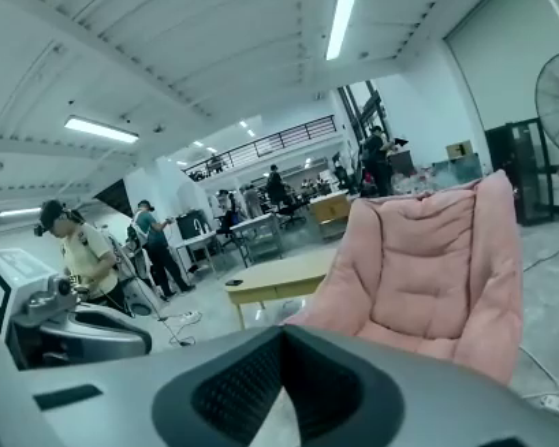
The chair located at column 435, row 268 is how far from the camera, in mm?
616

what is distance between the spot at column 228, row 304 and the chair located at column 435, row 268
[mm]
2243

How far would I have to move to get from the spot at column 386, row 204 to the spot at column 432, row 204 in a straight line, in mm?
203

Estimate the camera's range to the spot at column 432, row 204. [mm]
646

